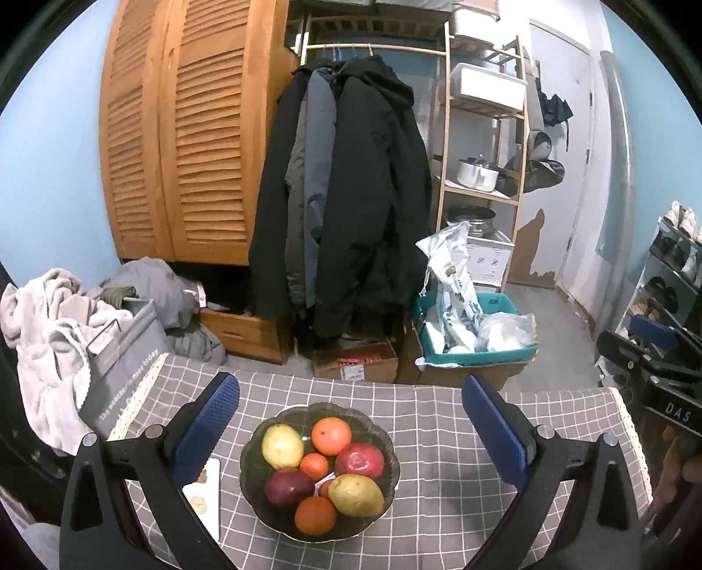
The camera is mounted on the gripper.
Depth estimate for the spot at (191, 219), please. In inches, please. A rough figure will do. 29 in
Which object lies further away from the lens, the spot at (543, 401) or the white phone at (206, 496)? the spot at (543, 401)
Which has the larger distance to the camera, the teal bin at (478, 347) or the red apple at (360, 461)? the teal bin
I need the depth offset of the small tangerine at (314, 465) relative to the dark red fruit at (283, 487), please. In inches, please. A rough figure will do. 2 in
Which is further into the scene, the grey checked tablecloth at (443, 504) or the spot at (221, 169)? the spot at (221, 169)
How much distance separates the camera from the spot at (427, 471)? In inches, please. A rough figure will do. 14 in
